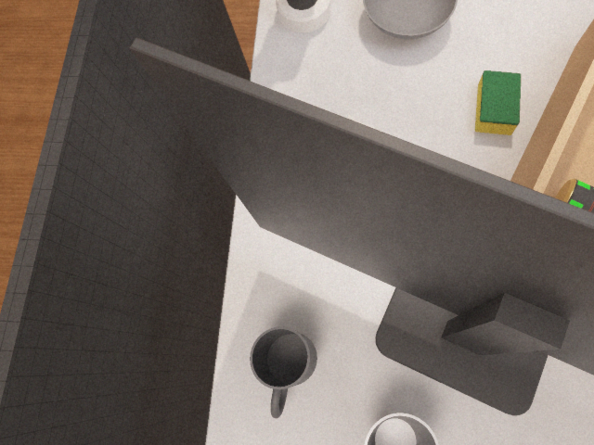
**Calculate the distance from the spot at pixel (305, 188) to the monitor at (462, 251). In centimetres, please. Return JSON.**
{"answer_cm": 13.0}

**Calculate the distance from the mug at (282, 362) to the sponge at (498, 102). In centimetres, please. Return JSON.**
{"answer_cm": 49.6}

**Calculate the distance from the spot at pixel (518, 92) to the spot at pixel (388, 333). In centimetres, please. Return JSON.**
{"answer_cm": 40.9}

